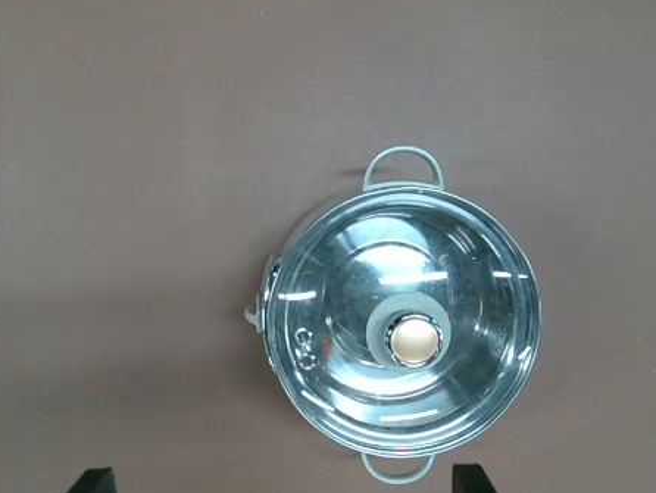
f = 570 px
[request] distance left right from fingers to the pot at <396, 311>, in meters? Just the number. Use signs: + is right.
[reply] +0.073
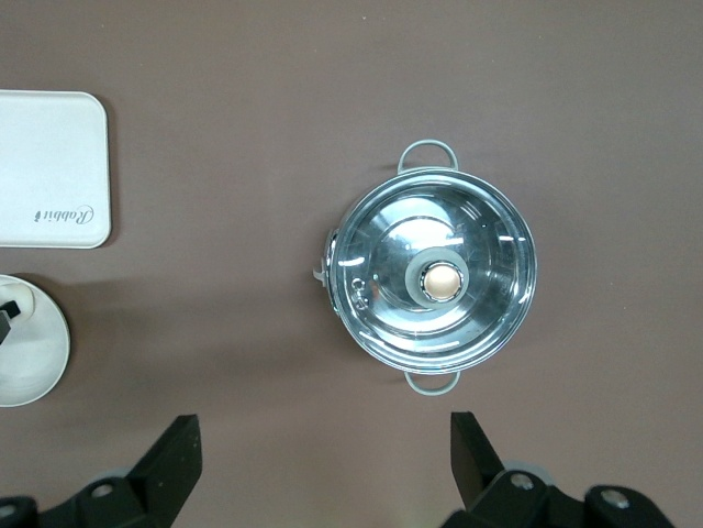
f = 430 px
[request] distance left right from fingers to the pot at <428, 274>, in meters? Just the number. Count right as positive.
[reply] +0.092
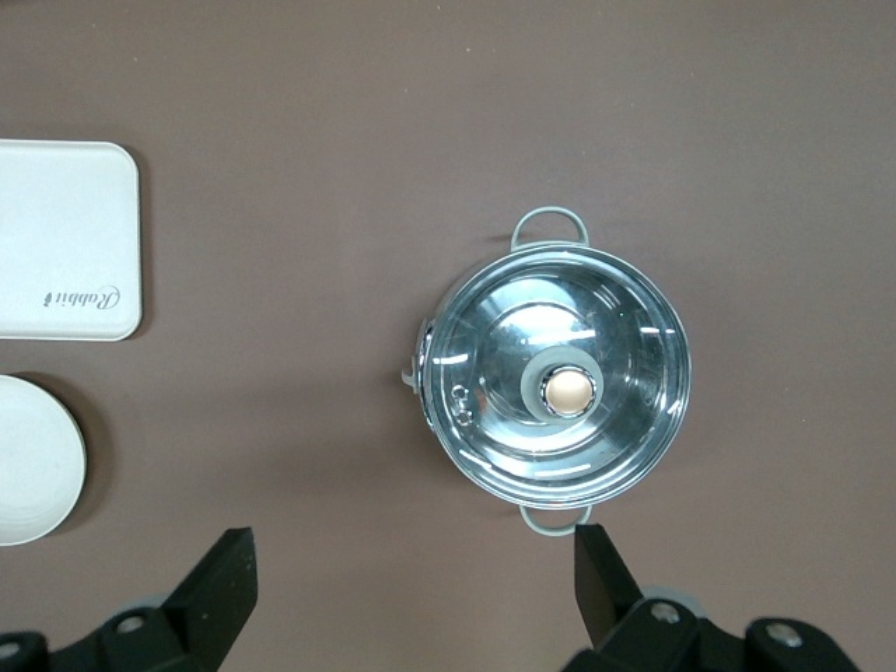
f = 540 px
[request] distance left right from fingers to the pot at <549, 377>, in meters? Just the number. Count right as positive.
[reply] +0.093
